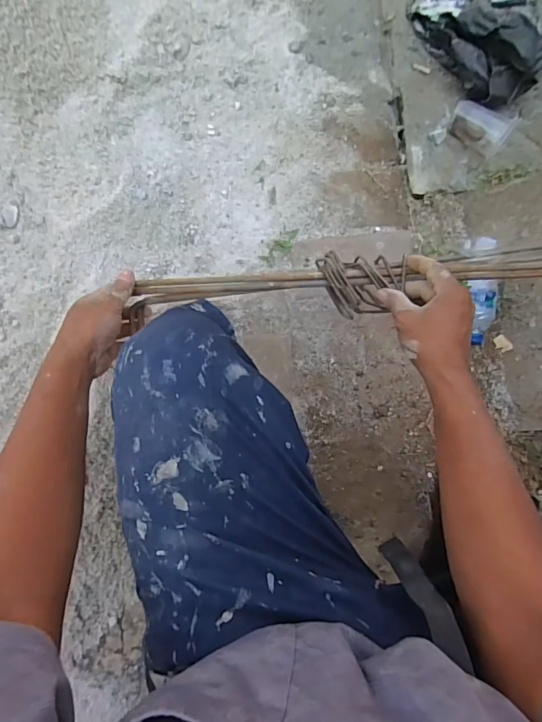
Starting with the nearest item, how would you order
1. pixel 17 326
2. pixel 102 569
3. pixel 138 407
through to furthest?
pixel 138 407, pixel 102 569, pixel 17 326

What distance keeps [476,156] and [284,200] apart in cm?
32.4

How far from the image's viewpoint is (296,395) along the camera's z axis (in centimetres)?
67.3

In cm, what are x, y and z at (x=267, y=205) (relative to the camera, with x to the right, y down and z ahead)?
(-0.4, -24.6, 70.6)

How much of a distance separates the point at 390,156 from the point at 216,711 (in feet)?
2.497

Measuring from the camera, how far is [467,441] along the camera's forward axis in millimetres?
383

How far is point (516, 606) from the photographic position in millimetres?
319

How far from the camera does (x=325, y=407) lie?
0.673 m

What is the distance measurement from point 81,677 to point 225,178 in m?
0.738

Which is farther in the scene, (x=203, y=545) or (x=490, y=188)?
(x=490, y=188)

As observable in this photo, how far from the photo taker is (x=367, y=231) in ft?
2.324

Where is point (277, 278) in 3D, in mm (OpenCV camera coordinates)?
(8, -96, 513)

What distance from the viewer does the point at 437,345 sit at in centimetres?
41.9

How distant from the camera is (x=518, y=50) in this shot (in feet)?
2.149

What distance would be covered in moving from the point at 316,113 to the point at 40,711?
0.797 meters

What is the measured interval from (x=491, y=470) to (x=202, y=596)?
0.261m

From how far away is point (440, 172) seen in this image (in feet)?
2.418

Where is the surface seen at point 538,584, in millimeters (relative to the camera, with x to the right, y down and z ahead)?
(203, 170, 320)

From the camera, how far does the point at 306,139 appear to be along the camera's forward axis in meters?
0.720

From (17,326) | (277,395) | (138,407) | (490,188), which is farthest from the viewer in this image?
(490,188)

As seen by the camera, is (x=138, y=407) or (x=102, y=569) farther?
(x=102, y=569)

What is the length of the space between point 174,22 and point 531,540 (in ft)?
2.765

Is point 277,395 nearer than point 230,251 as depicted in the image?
Yes
